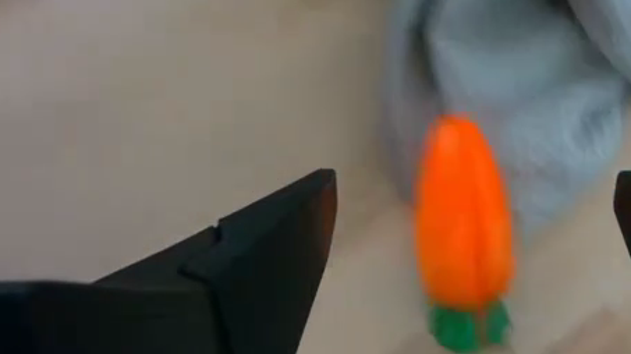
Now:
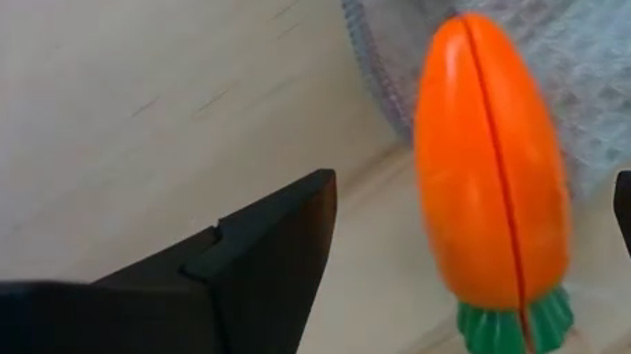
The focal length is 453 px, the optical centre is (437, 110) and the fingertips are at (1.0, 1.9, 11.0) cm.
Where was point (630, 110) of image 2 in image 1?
[552, 184]
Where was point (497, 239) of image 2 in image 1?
[469, 258]
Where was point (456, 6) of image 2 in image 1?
[448, 112]
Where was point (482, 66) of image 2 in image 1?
[465, 150]
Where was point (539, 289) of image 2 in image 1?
[493, 296]
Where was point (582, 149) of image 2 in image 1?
[523, 207]
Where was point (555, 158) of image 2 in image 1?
[506, 210]
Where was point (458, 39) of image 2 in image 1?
[451, 131]
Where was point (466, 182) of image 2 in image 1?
[451, 222]
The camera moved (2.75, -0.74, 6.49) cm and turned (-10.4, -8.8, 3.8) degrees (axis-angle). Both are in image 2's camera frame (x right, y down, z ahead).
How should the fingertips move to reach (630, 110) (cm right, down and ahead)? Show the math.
Same point in image 1: (552, 184)
Lens distortion: small, but the point shifts too little to triangulate reliably
Estimated depth ≈ 13.2 cm
Right of the camera = (x - centre x) · depth / focal length = (630 - 437) · 13.2 / 453 = 5.6 cm
Down from the camera = (y - centre y) · depth / focal length = (110 - 110) · 13.2 / 453 = 0.0 cm
From the fingertips = (right, down, depth) - fingertips = (5.6, 0.0, 13.2) - (1.0, 1.9, 11.0) = (4.6, -1.9, 2.2) cm
Would closing now pinch that exact spot? no
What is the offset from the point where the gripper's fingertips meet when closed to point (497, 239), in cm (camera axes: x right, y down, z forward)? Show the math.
Same point in image 1: (469, 258)
Lens distortion: small
Corrected for the turn = (469, 258) rotated by (10.4, 8.8, -3.8) degrees = (545, 169)
Shift in y = 169 - 239 = -70 px
Pixels from centre = 169 - 110 = 59 px
Depth = (focal length · move down - pixels from centre · move ahead) / shift = (453 · (-0.74) - 59 · 6.49) / (-70) = (-335.22 - 382.91) / (-70) = -718.13 / (-70) = 10.3 cm
Right of the camera = (x - centre x) · depth / focal length = (497 - 437) · 10.3 / 453 = 1.4 cm
Down from the camera = (y - centre y) · depth / focal length = (239 - 110) · 10.3 / 453 = 2.9 cm
From the fingertips = (right, down, depth) - fingertips = (1.4, 2.9, 10.3) - (1.0, 1.9, 11.0) = (0.4, 1.0, -0.7) cm
Would closing now pinch that exact spot? yes
